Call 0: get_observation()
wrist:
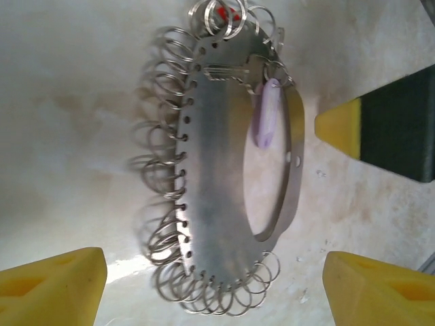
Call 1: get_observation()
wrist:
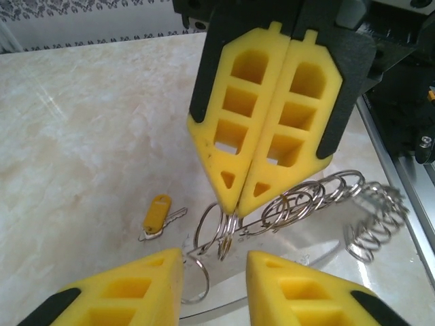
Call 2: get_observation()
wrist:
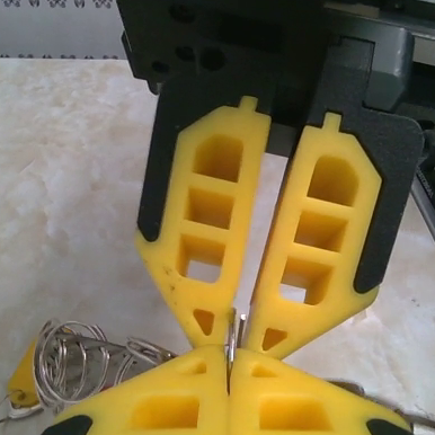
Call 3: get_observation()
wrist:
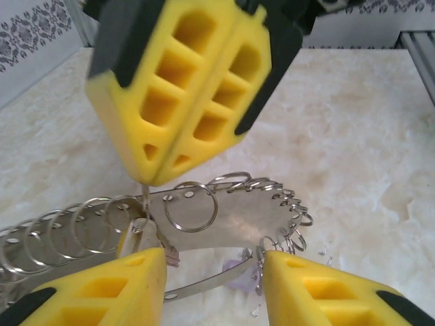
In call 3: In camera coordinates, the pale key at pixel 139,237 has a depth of 11.6 cm.
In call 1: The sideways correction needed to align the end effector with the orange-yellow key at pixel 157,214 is 6.2 cm left.
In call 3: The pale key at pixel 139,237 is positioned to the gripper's left.
